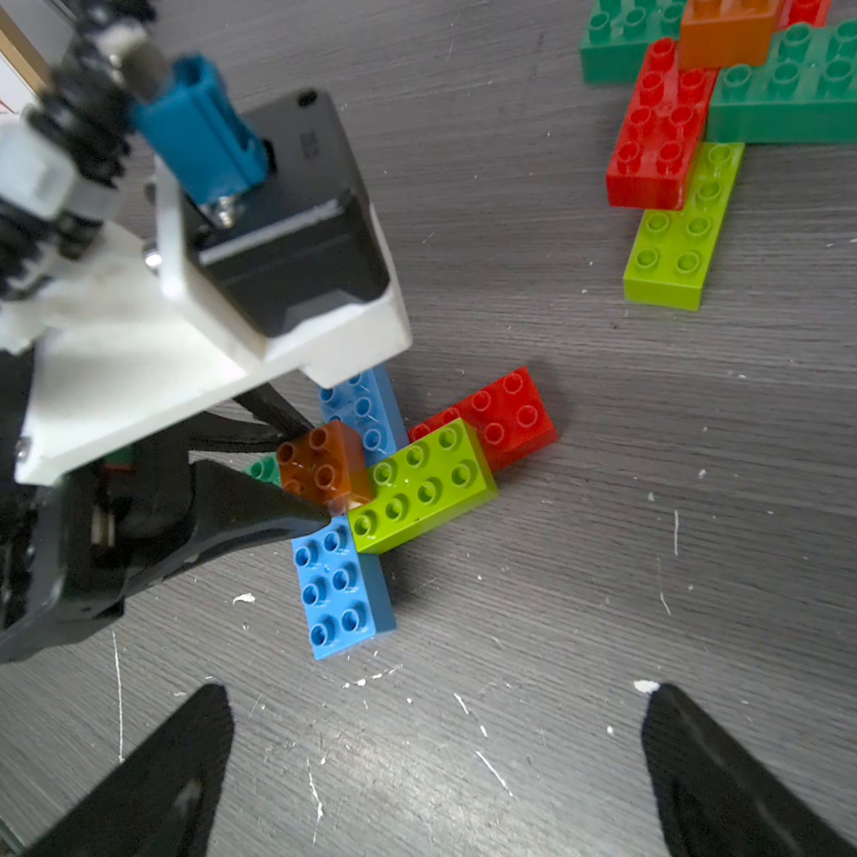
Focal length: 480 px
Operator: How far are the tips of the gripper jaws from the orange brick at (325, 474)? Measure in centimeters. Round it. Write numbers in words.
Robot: twelve centimetres
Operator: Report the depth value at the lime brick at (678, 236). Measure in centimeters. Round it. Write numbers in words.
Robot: twenty centimetres
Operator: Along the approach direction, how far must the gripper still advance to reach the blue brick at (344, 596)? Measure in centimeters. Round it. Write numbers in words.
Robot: nine centimetres
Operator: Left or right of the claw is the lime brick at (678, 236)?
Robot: right
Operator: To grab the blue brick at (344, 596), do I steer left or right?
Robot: left
